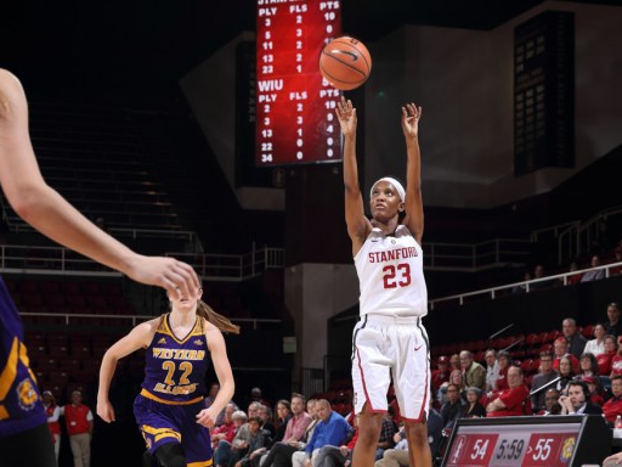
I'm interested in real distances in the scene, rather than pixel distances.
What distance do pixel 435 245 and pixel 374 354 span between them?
1820 centimetres

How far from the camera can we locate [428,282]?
976 inches

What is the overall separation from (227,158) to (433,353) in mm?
9320

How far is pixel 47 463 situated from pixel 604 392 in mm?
10892

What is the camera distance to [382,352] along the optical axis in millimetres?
7325

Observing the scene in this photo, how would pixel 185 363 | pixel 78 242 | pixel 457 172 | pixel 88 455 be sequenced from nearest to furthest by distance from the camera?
pixel 78 242
pixel 185 363
pixel 88 455
pixel 457 172

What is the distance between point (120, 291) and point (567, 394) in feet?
48.8

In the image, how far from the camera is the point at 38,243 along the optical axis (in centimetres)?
2758

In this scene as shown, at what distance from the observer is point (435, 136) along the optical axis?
1013 inches

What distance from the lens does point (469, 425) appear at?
10086mm

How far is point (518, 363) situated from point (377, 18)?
11048mm

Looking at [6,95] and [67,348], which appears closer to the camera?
[6,95]

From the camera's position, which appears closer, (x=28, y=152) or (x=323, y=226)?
(x=28, y=152)

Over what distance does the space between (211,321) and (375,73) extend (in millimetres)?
17550

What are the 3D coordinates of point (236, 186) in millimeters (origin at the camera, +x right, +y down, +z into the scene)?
(-1592, -997, 26474)

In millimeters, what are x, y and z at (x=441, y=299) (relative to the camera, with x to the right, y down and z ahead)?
(2295, 1164, 21756)

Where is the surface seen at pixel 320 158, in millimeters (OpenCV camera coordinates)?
(136, -1115, 18517)

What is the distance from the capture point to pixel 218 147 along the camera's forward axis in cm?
2894

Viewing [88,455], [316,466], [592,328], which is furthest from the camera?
[88,455]

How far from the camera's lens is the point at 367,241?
24.6ft

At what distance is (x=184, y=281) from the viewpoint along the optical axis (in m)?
2.56

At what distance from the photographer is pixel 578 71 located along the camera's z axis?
24.4m

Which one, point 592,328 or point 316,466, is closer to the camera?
point 316,466
